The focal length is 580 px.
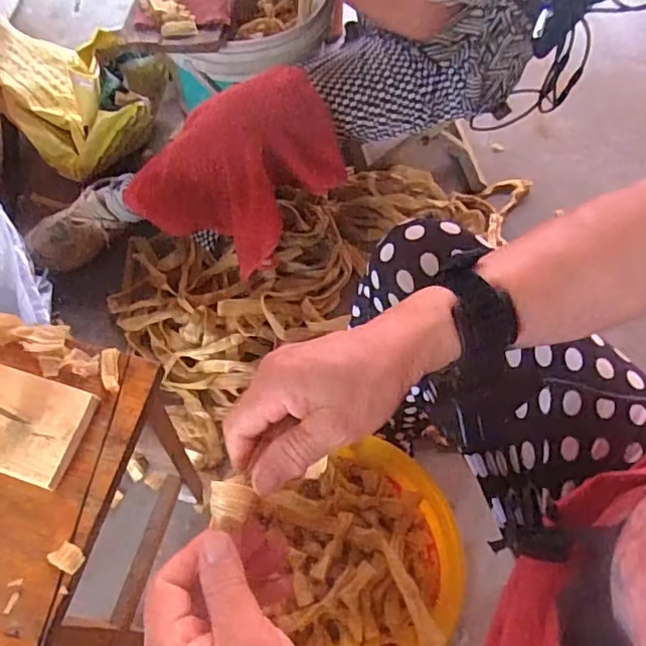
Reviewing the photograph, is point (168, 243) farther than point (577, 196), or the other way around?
point (577, 196)

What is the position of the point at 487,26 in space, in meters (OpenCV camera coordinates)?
(0.239, -0.434, 0.850)

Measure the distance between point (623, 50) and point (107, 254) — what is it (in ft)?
3.97

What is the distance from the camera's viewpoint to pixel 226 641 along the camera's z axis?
0.856ft

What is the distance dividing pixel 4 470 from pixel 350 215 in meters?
0.80

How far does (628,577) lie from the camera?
26.9 centimetres

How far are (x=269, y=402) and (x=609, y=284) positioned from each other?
0.696ft

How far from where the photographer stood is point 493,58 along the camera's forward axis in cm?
88.8

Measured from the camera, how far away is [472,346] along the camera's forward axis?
336mm

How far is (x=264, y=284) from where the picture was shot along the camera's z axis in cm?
99.0

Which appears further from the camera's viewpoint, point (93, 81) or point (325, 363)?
point (93, 81)

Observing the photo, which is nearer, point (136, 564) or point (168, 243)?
point (136, 564)

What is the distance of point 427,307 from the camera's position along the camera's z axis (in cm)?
33.4

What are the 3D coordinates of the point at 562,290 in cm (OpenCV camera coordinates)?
(13.9, -2.0, 34.9)

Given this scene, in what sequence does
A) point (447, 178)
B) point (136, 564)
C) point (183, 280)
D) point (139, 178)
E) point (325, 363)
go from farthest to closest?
point (447, 178) → point (183, 280) → point (139, 178) → point (136, 564) → point (325, 363)

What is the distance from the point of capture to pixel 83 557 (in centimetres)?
40.0

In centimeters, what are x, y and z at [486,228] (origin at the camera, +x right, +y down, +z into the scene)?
(30.2, -17.7, 109.8)

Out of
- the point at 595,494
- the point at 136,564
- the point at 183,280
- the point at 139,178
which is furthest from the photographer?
the point at 183,280

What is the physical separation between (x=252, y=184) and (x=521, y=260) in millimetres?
526

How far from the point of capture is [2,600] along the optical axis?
15.13 inches

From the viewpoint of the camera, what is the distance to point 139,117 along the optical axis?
97.5 cm

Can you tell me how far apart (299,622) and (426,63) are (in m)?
0.78

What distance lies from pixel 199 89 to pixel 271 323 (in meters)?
0.46
